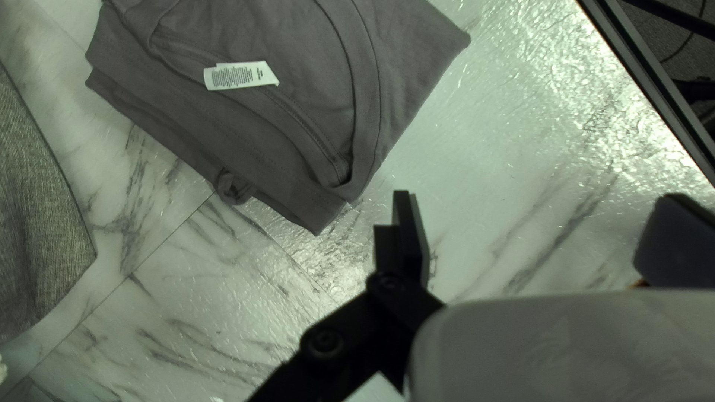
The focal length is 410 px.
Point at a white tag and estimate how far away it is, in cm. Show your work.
Pixel: (240, 75)
Endpoints: (203, 77), (273, 72)
Span in the image = sqrt((273 - 203)^2 + (77 - 72)^2) = 70 px
True span: about 5.4 cm
Depth = focal length * true span / span in the image = 410 * 5.4 / 70 = 31.6 cm
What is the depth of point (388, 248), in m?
0.127
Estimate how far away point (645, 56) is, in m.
0.319
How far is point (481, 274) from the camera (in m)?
0.367
